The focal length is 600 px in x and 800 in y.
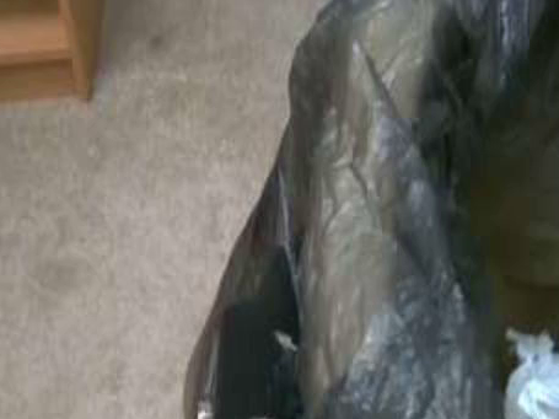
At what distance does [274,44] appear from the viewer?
969mm

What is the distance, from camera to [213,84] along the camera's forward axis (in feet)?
2.984

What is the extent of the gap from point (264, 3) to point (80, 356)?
590mm

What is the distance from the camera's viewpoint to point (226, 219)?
74.6cm

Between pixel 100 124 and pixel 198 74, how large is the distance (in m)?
0.163

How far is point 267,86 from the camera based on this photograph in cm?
90.5

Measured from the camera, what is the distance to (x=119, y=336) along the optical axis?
646mm

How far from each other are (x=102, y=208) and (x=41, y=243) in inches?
3.29

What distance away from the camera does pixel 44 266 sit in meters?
0.702

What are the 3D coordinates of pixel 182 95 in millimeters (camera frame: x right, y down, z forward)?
(-145, -124, 894)

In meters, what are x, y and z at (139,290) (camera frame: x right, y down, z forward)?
(-0.163, 0.072, 0.681)

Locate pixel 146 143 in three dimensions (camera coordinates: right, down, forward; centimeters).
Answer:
(-18.5, -6.7, 83.1)

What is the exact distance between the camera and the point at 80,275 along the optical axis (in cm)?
69.5

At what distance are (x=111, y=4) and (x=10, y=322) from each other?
52.9 cm

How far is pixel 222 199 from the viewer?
76.7cm

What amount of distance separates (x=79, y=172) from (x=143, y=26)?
0.923 feet

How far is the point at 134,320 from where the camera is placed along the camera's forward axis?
65.8 centimetres
